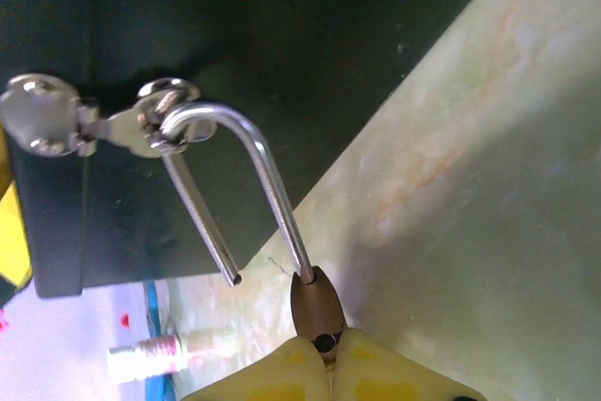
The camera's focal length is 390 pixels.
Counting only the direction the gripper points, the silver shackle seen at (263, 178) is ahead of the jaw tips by 1.6 centimeters.
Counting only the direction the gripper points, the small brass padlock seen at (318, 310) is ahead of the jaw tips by 1.3 centimeters.
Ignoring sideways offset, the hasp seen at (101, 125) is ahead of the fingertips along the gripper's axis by 0.9 centimeters.
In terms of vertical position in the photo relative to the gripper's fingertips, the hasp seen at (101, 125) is further up.
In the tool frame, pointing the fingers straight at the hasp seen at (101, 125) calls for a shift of 4.7 centimeters to the left and 5.4 centimeters up.
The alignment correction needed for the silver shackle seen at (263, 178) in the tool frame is 1.6 centimeters to the left and 3.9 centimeters up.
